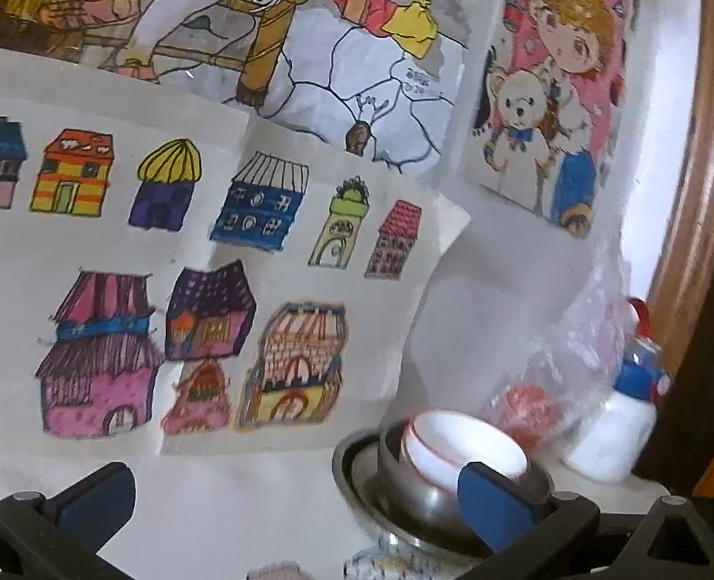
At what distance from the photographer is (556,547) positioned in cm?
7.3

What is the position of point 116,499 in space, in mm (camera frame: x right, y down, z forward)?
(-61, 53, 110)

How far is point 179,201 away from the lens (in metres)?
0.272

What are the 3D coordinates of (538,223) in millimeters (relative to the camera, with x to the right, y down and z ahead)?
(185, -70, 486)

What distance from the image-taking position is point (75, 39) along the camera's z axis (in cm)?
20.8

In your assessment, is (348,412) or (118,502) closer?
(118,502)

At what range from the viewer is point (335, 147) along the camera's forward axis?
1.064ft

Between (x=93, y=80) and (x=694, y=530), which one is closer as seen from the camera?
(x=694, y=530)

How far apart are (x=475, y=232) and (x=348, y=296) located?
13.6 centimetres

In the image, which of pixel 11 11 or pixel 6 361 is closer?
pixel 11 11

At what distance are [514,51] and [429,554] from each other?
402 millimetres

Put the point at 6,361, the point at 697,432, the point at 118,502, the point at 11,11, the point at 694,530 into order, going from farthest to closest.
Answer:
the point at 697,432
the point at 6,361
the point at 11,11
the point at 118,502
the point at 694,530

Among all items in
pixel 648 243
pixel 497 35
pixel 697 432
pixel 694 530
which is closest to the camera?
pixel 694 530

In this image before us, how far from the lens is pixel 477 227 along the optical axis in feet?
1.414

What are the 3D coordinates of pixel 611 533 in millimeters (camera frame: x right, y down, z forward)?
(53, 46, 83)

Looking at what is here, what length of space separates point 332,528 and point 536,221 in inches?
13.76

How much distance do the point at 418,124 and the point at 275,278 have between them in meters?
0.156

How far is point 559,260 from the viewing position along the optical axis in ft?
1.736

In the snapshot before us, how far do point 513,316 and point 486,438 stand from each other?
19.6cm

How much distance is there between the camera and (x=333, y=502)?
321mm

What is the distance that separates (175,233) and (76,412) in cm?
12.8

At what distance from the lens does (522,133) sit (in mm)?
431

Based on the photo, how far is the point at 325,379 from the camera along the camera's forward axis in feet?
1.234
